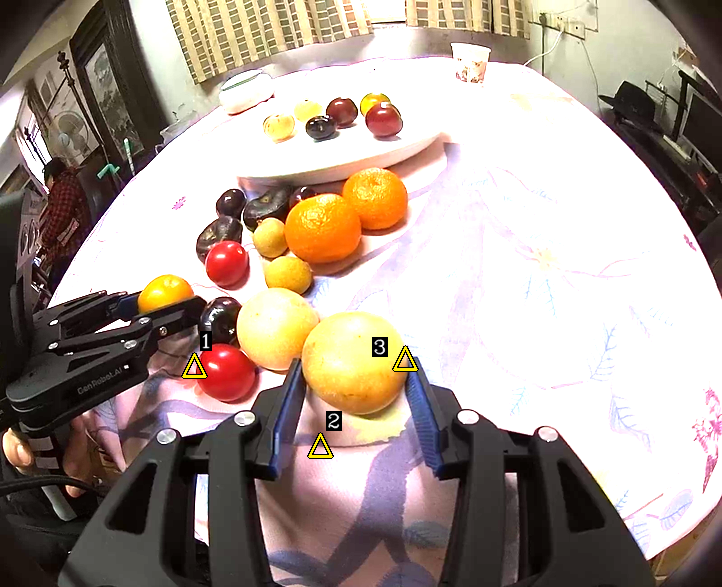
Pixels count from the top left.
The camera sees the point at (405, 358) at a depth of 11.2 centimeters.
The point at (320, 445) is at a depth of 10.9 centimeters.
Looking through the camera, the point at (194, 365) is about 14.7 centimeters away.
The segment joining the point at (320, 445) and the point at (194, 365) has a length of 9.5 centimeters.
